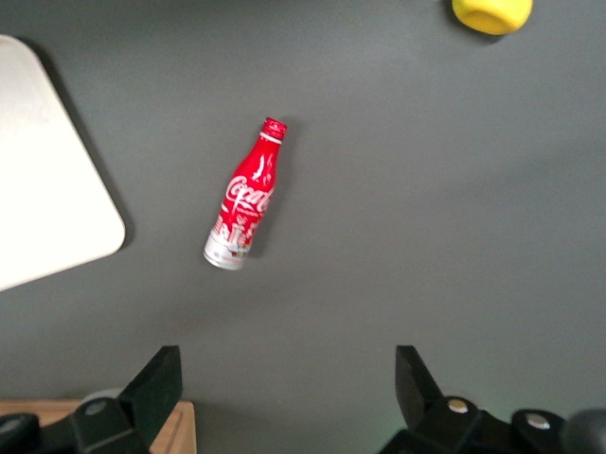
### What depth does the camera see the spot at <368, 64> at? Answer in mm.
Approximately 431 mm

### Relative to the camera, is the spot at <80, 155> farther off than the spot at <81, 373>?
Nope

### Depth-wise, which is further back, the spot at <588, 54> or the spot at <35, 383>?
The spot at <35, 383>

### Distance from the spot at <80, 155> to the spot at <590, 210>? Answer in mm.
Approximately 678 mm

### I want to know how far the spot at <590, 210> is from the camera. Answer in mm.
Approximately 504 mm

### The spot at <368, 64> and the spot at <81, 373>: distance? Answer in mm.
Approximately 588 mm

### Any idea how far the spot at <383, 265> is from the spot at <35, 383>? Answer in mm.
Approximately 540 mm

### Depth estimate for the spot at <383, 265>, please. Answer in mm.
Approximately 511 mm

